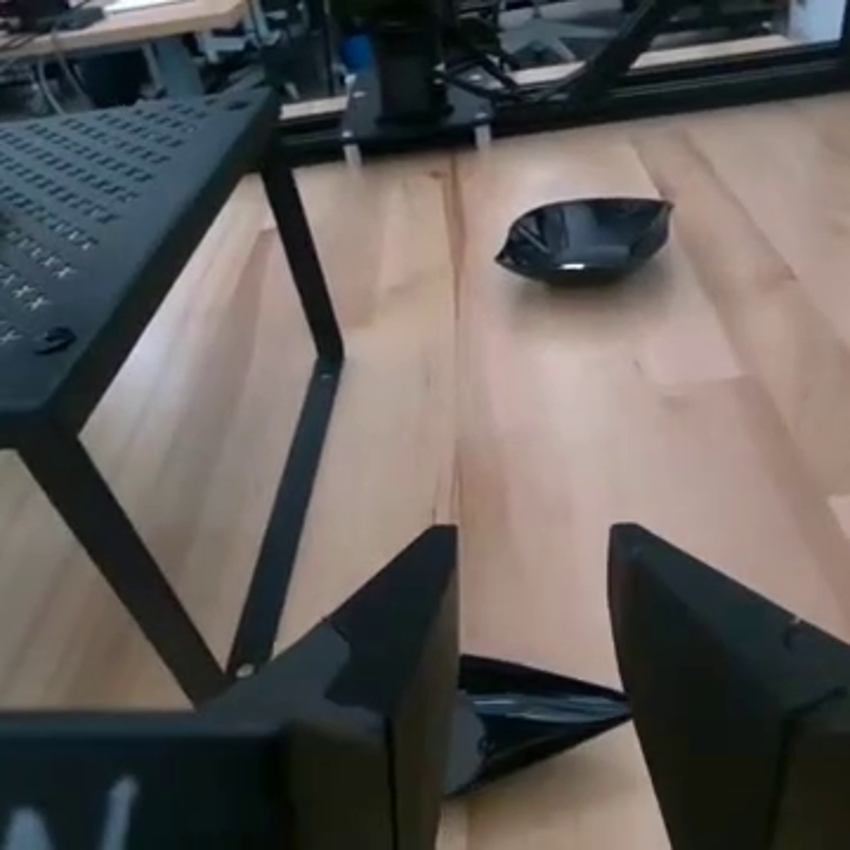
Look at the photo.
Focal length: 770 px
Input: What would it take, sideways and vertically, for the arm to point at the small glossy black plate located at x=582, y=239?
Output: 5.3 cm right / 1.1 cm up
Input: The small glossy black plate — how far ahead of the fingertips along the approach axis?
Output: 35.2 cm
